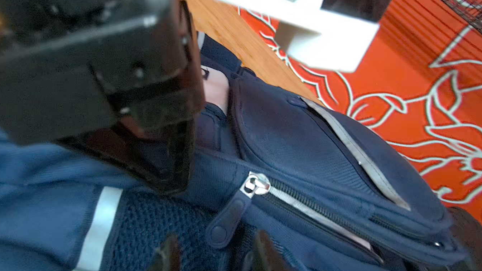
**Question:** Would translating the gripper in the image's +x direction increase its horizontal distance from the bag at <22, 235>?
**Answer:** yes

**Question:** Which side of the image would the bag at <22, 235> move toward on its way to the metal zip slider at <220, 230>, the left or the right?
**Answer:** right

